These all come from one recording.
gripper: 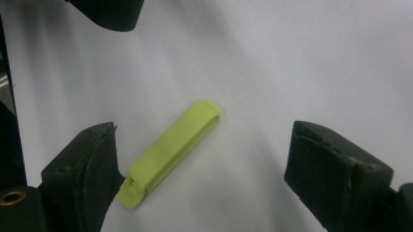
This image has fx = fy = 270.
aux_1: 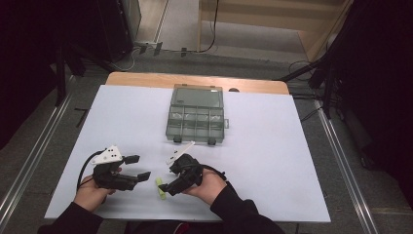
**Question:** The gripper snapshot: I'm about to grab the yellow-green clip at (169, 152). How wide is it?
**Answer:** 1.5 cm

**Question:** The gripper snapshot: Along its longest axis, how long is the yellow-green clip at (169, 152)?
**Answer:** 6.7 cm

